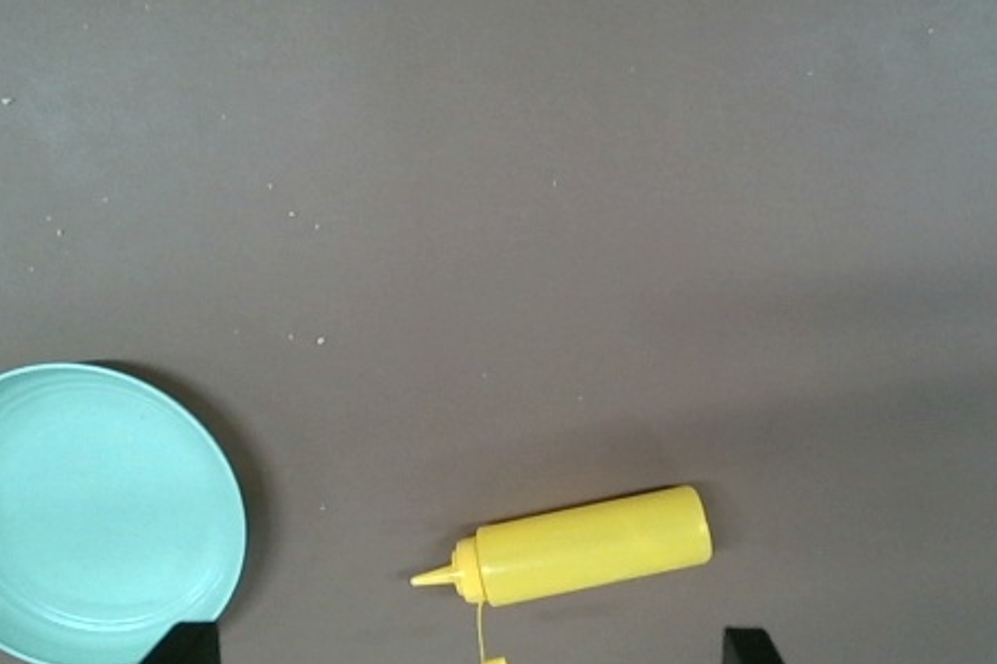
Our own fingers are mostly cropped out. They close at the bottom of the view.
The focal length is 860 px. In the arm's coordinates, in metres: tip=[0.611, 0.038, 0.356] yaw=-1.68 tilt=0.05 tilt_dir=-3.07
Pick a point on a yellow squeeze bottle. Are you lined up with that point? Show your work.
Yellow squeeze bottle: pixel (607, 541)
Where the gripper would land: (508, 338)
Gap right in the picture ≈ 0.057 m
Gap up in the picture ≈ -0.114 m
Picture right, in the arm's axes = (cos(yaw), sin(yaw)) = (cos(-1.68), sin(-1.68)) = (-0.109, -0.994)
Picture up, in the arm's axes = (-sin(yaw), cos(yaw)) = (0.994, -0.109)
Move = gap right × picture right + gap up × picture up = 0.057 × (-0.109, -0.994) + (-0.114) × (0.994, -0.109) = (-0.120, -0.044) m
New position = tip + move = (0.611, 0.038) + (-0.120, -0.044) = (0.491, -0.006) m
Distance to move = √((-0.120)² + (-0.044)²) = 0.128 m
Lined up (within 0.02 m)? 0.128 ≥ 0.02, so no
